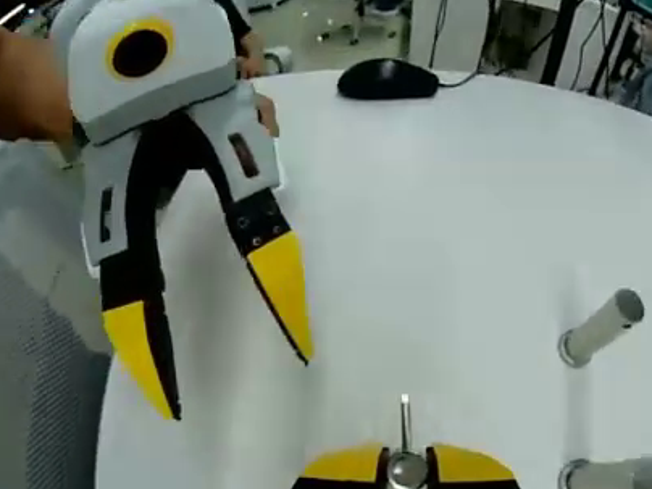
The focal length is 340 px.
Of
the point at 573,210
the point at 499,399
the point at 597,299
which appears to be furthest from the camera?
the point at 573,210

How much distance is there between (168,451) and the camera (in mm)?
169

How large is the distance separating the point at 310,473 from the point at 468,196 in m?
0.23

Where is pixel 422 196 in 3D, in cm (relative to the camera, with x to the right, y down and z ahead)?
(7.2, -3.8, 25.4)

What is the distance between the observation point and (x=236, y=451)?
0.539 ft

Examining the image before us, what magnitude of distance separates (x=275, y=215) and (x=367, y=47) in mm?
2551

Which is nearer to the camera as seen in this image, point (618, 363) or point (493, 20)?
point (618, 363)

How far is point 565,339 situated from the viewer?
165 millimetres

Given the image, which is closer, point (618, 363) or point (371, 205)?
point (618, 363)

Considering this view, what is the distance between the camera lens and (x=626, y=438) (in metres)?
0.12

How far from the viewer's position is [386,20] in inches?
99.16

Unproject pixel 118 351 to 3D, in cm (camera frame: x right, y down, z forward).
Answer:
(-8.4, 3.7, 11.3)

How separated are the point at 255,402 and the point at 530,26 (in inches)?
91.40

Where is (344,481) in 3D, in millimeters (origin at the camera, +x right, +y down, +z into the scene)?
(2, 61, 73)

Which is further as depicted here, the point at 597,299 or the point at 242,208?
the point at 597,299

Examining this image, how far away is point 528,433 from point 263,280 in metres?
0.16

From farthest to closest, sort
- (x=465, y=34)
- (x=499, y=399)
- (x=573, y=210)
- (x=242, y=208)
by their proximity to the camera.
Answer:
1. (x=465, y=34)
2. (x=573, y=210)
3. (x=499, y=399)
4. (x=242, y=208)

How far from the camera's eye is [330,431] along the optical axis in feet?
0.54

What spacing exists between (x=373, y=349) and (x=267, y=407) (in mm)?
71

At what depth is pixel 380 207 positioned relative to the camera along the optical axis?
25.2cm

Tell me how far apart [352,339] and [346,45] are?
260.9 cm

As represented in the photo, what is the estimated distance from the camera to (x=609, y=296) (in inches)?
7.04

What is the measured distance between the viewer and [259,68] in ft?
2.76
